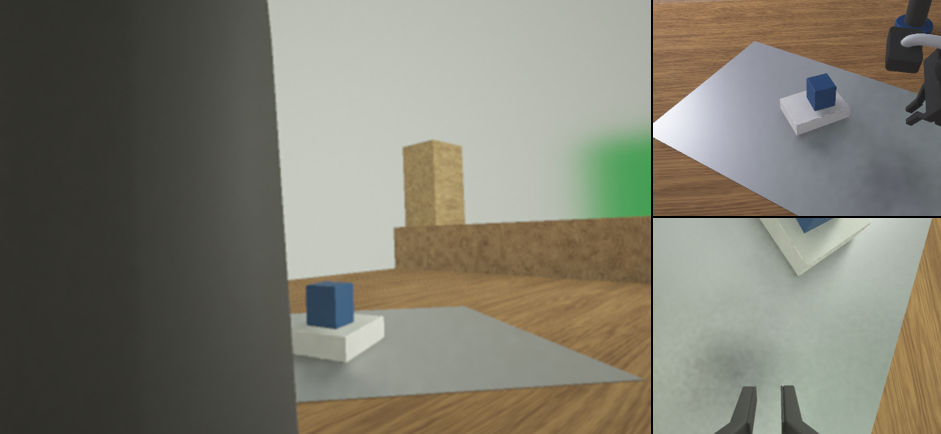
(1) From the camera, how far is the box at (811, 241)?
Solution: 16.6 cm
(2) Tell me the distance from the viewpoint to pixel (934, 368).
Solution: 23.3 cm
(3) Distance of pixel (934, 368) relative to the box at (811, 241)?
Solution: 19.8 cm
